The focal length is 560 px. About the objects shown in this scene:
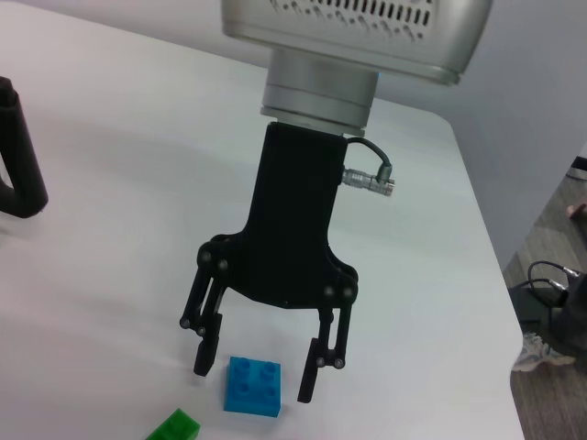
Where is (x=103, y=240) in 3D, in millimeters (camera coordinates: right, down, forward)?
(-131, 12, 400)

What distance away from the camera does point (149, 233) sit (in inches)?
16.43

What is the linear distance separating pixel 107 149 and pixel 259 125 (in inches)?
6.49

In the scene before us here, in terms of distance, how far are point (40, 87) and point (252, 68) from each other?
254 mm

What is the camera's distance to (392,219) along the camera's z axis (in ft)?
1.670

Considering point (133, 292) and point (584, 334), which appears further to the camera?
point (584, 334)

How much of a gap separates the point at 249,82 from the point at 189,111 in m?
0.114

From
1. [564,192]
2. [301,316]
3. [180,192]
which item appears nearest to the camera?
[301,316]

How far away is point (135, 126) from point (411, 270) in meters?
0.285

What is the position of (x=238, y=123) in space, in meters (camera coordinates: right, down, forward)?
(-0.051, -0.103, 0.577)

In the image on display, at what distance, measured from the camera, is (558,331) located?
1.456 m

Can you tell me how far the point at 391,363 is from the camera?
376mm

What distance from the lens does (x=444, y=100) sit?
72.2cm

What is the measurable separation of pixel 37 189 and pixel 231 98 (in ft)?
0.977

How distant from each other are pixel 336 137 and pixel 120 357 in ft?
0.601

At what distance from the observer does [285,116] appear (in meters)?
0.259

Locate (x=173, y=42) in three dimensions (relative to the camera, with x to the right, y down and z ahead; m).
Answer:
(-0.142, -0.227, 0.705)

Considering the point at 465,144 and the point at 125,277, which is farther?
the point at 465,144

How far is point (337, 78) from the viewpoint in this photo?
0.249m

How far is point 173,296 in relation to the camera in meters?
0.375

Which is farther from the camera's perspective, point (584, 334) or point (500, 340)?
point (584, 334)

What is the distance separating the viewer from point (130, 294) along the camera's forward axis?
367mm

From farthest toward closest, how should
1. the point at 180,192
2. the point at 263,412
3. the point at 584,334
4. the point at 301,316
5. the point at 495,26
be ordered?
1. the point at 584,334
2. the point at 495,26
3. the point at 180,192
4. the point at 301,316
5. the point at 263,412
